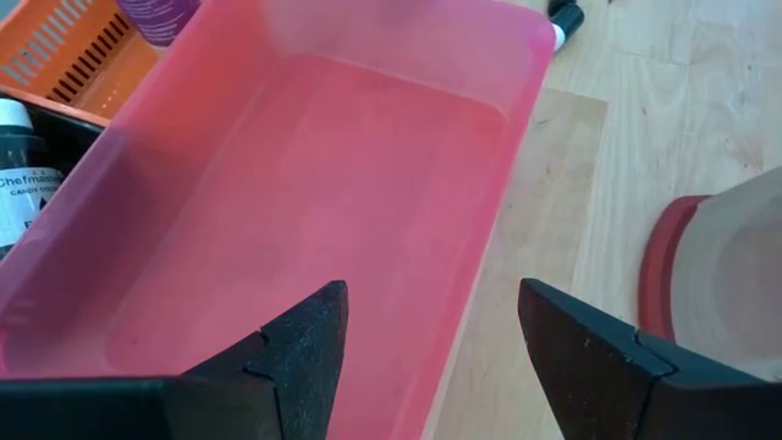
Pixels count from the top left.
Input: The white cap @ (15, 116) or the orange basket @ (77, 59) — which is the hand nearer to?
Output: the white cap
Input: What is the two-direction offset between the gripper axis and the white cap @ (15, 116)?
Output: left 0.204 m, up 0.039 m
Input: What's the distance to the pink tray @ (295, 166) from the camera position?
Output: 0.250 m
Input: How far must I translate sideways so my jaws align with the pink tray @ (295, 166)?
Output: left 0.073 m
